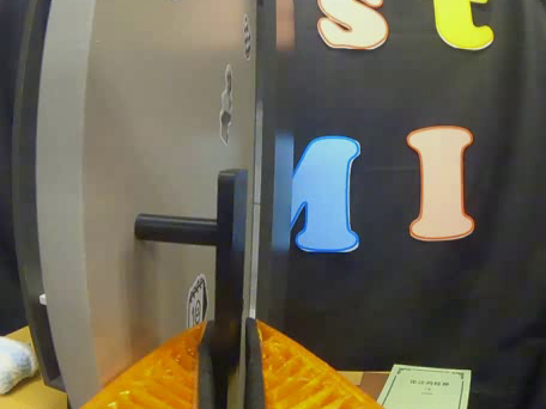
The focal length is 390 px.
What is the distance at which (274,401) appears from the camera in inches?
3.46

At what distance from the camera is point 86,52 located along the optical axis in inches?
3.00

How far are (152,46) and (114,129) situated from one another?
0.040 m

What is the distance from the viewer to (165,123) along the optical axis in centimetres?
12.9

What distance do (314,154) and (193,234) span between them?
2.435ft

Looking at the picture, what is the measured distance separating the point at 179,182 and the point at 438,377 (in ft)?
2.134

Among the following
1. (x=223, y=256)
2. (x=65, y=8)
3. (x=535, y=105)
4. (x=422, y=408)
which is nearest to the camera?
(x=65, y=8)

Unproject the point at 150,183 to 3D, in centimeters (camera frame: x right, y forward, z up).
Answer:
(-4.0, 12.0, 0.7)

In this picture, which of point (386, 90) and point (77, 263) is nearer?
point (77, 263)

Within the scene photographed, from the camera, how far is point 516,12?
2.364 ft

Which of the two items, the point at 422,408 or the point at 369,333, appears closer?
the point at 422,408

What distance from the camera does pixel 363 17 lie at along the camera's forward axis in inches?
31.73

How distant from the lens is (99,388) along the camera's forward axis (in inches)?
3.50

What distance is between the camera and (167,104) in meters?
0.129

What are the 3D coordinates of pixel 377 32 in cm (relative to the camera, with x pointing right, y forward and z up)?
(26.3, 80.6, 45.6)

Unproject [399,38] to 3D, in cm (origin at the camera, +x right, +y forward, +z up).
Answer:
(31.6, 80.1, 43.8)

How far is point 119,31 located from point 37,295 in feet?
0.593

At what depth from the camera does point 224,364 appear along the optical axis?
11.6cm

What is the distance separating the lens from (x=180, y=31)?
133mm

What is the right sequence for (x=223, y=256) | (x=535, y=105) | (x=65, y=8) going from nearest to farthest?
(x=65, y=8) < (x=223, y=256) < (x=535, y=105)

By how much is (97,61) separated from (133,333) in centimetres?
9.2

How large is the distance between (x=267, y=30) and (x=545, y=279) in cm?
81.2
